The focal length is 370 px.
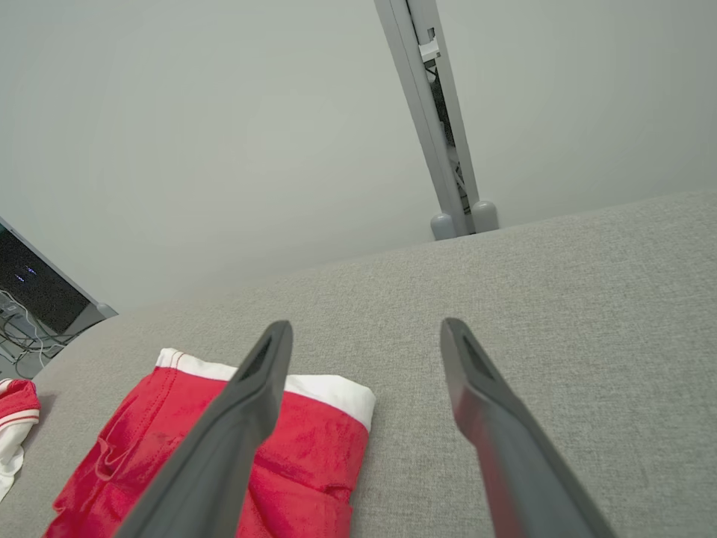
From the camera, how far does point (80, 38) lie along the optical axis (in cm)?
55.5

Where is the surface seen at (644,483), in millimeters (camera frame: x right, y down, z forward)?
(124, 92, 146)

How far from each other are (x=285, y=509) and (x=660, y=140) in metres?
0.628

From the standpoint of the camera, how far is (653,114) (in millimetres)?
481

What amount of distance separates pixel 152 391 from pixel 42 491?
20.0 centimetres

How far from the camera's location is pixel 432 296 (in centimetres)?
29.8

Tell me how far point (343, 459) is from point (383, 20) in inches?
20.04

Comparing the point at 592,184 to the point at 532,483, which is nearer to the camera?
the point at 532,483

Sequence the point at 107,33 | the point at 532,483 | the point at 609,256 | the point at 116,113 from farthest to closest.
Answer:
the point at 116,113 > the point at 107,33 > the point at 609,256 > the point at 532,483

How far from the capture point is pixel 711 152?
491 millimetres

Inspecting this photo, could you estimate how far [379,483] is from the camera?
0.622 feet

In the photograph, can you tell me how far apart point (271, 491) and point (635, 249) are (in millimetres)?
283

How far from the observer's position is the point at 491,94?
0.514 m

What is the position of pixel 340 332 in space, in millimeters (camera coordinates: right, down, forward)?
(-16, 53, 304)

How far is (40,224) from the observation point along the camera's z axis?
0.827 m

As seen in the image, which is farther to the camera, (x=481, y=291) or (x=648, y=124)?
(x=648, y=124)

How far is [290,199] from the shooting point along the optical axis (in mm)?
670

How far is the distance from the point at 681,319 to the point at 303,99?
20.64 inches

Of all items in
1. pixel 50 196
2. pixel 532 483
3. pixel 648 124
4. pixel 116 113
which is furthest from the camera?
pixel 50 196

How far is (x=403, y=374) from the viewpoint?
0.242m

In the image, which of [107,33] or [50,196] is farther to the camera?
[50,196]

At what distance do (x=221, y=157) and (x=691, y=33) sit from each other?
66.1 cm

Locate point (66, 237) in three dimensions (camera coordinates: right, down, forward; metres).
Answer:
(-0.671, -0.073, 0.837)
